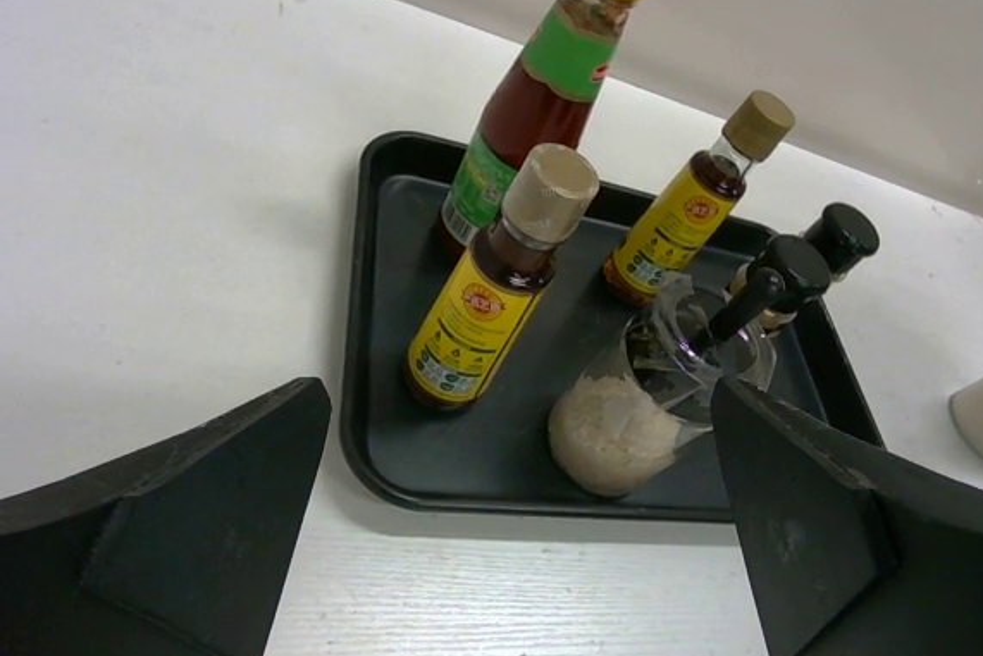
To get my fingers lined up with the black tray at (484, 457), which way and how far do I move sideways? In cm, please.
left by 2.2 cm
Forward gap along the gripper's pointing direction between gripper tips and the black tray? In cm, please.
about 7.8 cm
